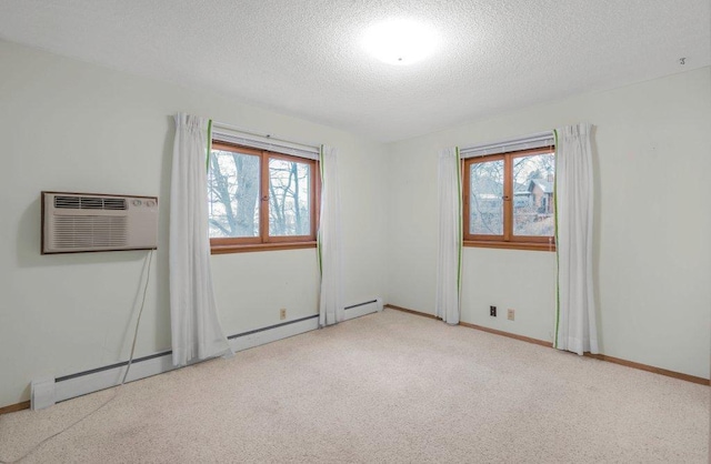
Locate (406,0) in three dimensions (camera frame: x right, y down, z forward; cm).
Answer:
(26, -121, 173)

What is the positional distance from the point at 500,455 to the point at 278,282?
2471mm

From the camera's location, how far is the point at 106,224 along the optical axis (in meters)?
2.35

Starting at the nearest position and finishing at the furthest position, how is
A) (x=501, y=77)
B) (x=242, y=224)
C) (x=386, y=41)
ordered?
1. (x=386, y=41)
2. (x=501, y=77)
3. (x=242, y=224)

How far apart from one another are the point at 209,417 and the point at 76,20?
8.09 feet

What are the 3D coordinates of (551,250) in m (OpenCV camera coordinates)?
(1.90, 0.18, 3.22)

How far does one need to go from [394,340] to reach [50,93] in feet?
11.2

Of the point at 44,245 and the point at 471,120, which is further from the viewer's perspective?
the point at 471,120

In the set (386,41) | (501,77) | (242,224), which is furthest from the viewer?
(242,224)

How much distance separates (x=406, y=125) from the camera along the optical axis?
3930 mm

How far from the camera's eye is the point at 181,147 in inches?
107

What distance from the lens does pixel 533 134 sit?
3260mm

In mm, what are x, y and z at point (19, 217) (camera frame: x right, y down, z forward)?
(-2153, -96, 2125)

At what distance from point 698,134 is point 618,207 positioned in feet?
2.29

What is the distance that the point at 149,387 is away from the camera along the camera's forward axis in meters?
2.42

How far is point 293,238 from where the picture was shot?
3766 millimetres

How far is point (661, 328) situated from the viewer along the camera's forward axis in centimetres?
263

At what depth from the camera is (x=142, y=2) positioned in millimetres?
1760

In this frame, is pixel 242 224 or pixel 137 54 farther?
pixel 242 224

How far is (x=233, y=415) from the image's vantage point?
6.78 feet

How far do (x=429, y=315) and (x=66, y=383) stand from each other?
11.6ft

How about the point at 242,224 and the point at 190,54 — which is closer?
the point at 190,54

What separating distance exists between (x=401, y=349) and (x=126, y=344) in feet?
7.55
